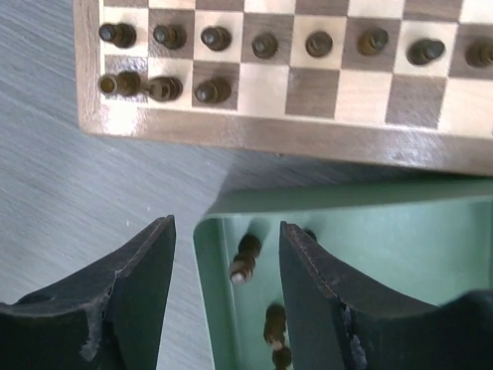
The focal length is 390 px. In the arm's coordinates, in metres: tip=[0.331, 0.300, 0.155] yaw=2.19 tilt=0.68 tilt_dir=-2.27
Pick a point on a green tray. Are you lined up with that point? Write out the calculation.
Green tray: pixel (439, 239)
Spot straight below the gripper: (266, 167)
Error right in the picture ≈ 0.124 m
Error up in the picture ≈ -0.047 m
Picture right, in the arm's axes = (cos(yaw), sin(yaw)) = (cos(2.19), sin(2.19)) = (-0.580, 0.814)
Picture up, in the arm's axes = (-sin(yaw), cos(yaw)) = (-0.814, -0.580)
Move = error right × picture right + error up × picture up = 0.124 × (-0.580, 0.814) + (-0.047) × (-0.814, -0.580) = (-0.034, 0.128) m
Target = tip + move = (0.331, 0.300) + (-0.034, 0.128) = (0.297, 0.428) m
Length of the move = √((-0.034)² + 0.128²) = 0.132 m
Lined up (within 0.02 m)? 0.132 ≥ 0.02, so no
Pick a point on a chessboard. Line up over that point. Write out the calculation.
Chessboard: pixel (445, 113)
Spot straight below the gripper: (266, 167)
Error right in the picture ≈ 0.109 m
Error up in the picture ≈ 0.041 m
Picture right, in the arm's axes = (cos(yaw), sin(yaw)) = (cos(2.19), sin(2.19)) = (-0.580, 0.814)
Picture up, in the arm's axes = (-sin(yaw), cos(yaw)) = (-0.814, -0.580)
Move = error right × picture right + error up × picture up = 0.109 × (-0.580, 0.814) + 0.041 × (-0.814, -0.580) = (-0.097, 0.065) m
Target = tip + move = (0.331, 0.300) + (-0.097, 0.065) = (0.234, 0.365) m
Length of the move = √((-0.097)² + 0.065²) = 0.117 m
Lined up before moving (within 0.02 m)? 0.117 ≥ 0.02, so no
